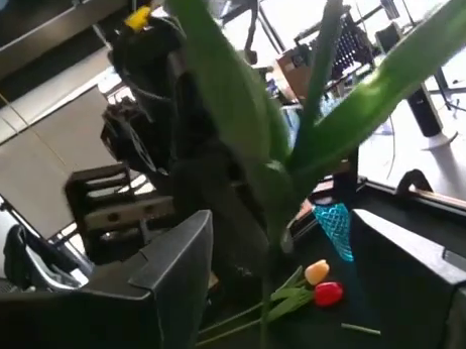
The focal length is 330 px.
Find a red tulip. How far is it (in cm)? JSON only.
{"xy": [328, 289], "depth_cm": 52.8}
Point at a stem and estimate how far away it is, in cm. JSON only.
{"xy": [249, 324], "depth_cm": 59.2}
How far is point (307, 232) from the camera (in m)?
0.728
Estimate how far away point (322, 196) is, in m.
0.243
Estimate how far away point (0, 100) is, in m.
2.967
